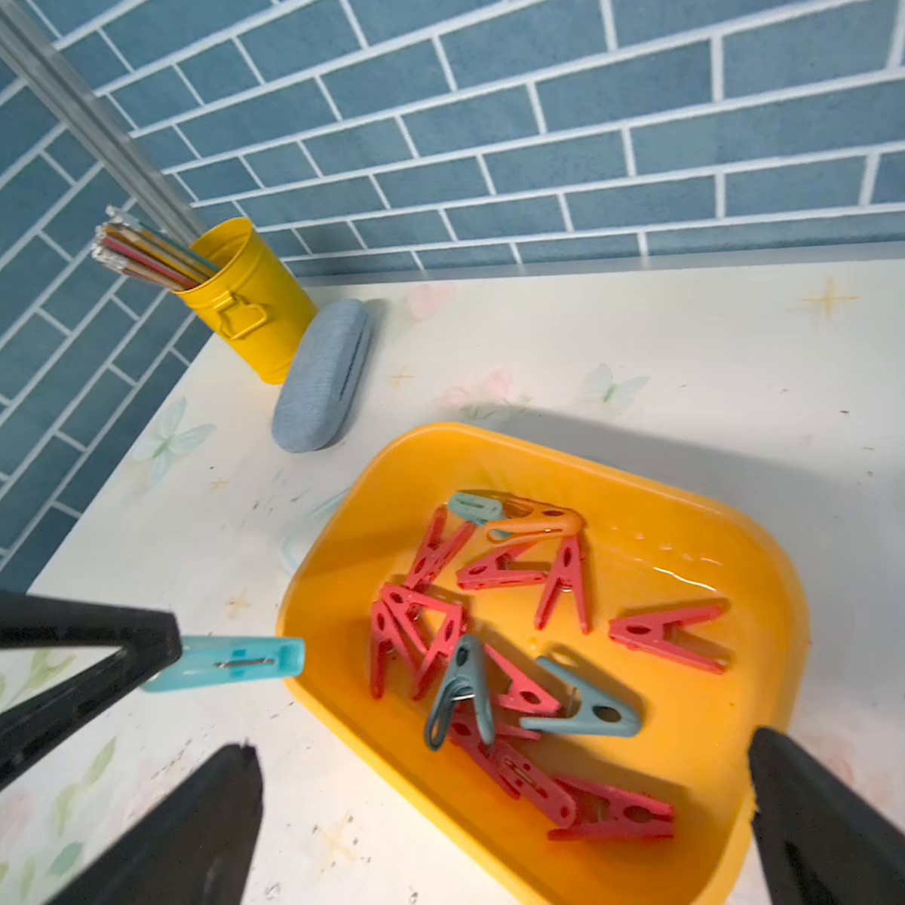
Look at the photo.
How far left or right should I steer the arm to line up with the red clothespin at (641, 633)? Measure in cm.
7.9cm to the right
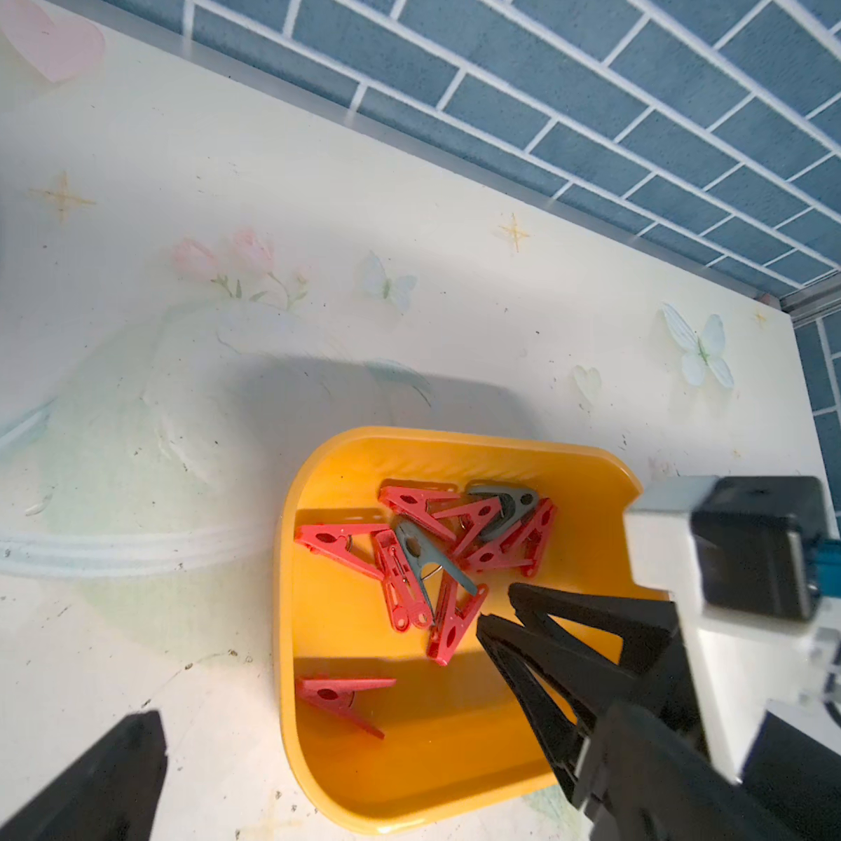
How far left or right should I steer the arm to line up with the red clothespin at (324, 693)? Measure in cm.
3.1cm to the left
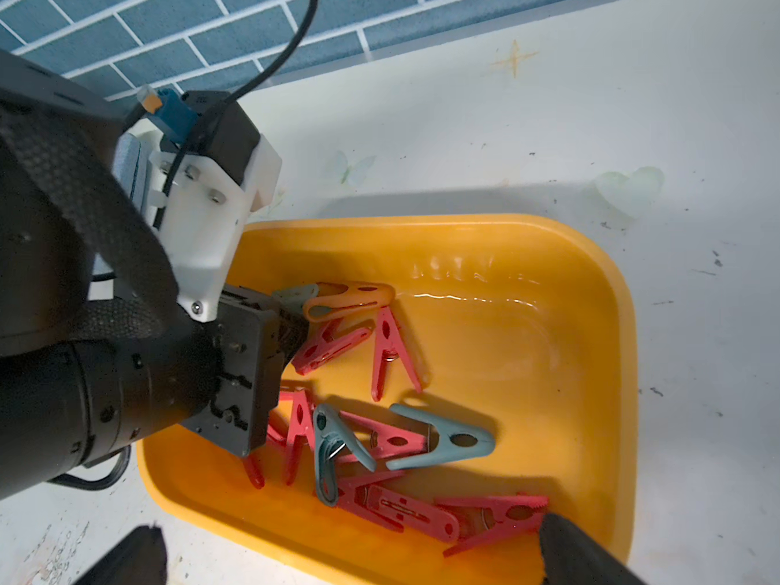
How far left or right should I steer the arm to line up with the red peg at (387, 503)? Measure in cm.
2.5cm to the right
